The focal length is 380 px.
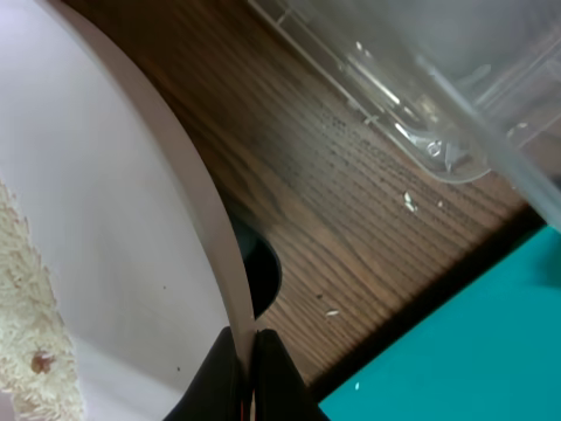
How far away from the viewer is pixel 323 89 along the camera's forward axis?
17.9 cm

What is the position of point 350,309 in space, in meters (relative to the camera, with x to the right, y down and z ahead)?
(0.039, 0.057, 0.222)

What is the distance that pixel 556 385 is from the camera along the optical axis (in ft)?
0.813

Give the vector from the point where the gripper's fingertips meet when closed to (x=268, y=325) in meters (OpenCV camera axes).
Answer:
(0.001, 0.033, 0.128)

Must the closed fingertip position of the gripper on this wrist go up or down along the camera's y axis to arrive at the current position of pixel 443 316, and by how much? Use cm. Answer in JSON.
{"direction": "down", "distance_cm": 2.6}

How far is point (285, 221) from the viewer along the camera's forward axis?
0.659ft

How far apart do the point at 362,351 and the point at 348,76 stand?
0.158 meters

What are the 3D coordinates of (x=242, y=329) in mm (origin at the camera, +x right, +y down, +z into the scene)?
(-8, 26, 82)

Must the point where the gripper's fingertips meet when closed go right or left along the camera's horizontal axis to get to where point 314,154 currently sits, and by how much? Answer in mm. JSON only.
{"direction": "right", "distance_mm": 26}

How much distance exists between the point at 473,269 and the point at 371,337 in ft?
0.227

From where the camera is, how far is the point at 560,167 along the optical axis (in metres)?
0.199

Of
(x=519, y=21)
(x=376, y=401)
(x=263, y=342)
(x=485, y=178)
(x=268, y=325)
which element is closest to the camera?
(x=263, y=342)

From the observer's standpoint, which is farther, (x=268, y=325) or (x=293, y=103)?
(x=268, y=325)

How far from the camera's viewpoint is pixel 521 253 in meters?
0.205

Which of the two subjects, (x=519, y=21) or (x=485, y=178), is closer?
(x=519, y=21)

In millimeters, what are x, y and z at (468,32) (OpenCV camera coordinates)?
(81, -78, 171)

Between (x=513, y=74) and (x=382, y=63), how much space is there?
59 mm

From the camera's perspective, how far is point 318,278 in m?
0.214

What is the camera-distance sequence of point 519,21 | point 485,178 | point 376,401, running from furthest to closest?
1. point 376,401
2. point 485,178
3. point 519,21

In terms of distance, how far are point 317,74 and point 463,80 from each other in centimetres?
6.6

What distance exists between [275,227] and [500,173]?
116 millimetres

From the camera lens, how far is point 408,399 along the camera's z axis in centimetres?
24.7

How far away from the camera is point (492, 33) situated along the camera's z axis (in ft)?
0.565

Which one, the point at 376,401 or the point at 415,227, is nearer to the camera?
the point at 415,227

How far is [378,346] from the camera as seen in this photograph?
0.764 feet

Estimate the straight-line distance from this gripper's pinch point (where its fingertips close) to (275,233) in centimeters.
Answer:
11.1
